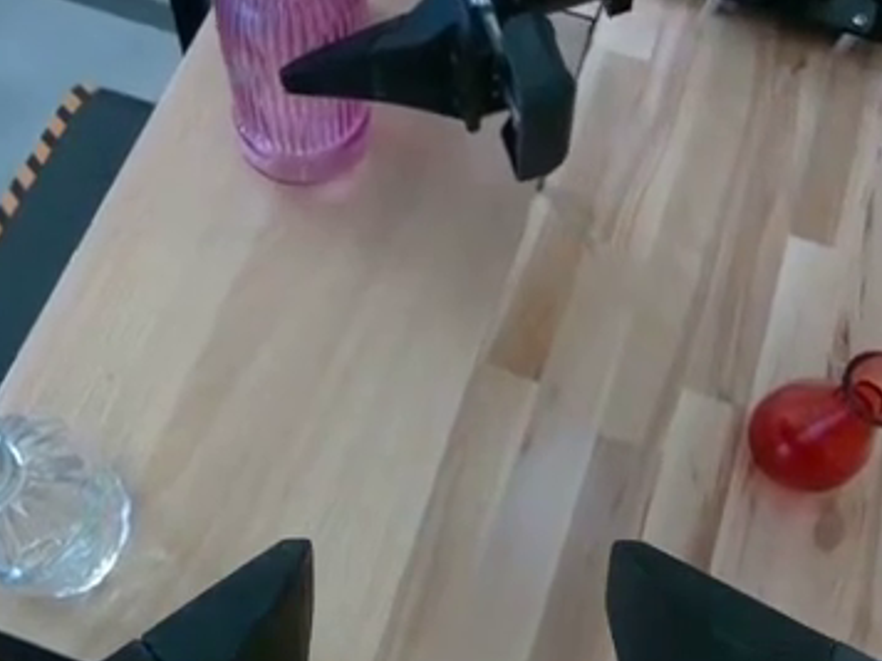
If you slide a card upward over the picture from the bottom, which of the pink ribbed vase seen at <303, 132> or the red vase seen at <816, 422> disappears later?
the pink ribbed vase
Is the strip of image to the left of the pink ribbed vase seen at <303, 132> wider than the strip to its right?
no
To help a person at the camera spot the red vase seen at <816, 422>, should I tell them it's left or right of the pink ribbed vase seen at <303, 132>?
right
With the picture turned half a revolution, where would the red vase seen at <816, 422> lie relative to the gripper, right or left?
left
